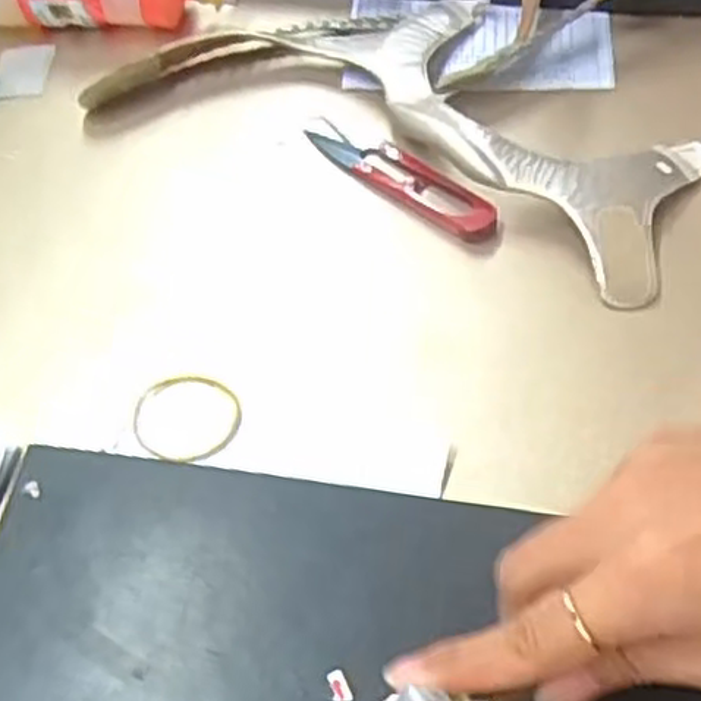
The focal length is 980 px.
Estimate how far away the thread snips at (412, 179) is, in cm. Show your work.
Endpoints: (307, 128), (493, 237)
Real size ≈ 10.7 cm
Size in pixels = sqrt((493 - 307)^2 + (237 - 128)^2) = 216 px
Depth = focal length * real size / size in pixels = 980 * 10.7 / 216 = 48.5 cm
